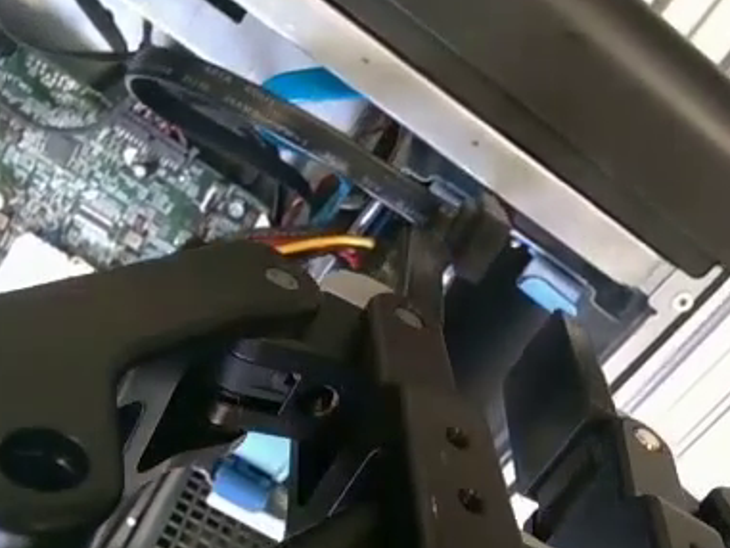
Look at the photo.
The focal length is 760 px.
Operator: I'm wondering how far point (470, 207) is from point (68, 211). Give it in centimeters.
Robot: About 24.4 cm
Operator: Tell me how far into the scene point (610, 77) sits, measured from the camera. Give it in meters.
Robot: About 0.153 m
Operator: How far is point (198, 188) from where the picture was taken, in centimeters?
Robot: About 33.7 cm
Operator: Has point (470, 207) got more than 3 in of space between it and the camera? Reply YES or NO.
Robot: YES
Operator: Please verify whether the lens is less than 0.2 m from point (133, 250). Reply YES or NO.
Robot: NO
